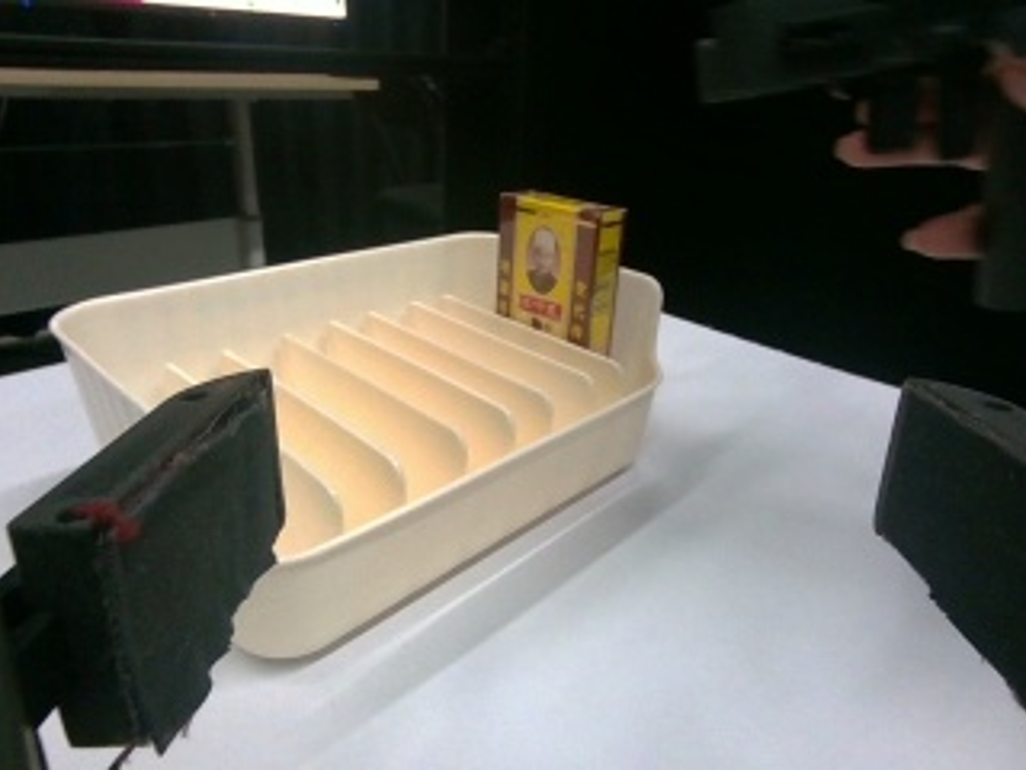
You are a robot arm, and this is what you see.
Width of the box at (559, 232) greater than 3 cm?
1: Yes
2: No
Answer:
1
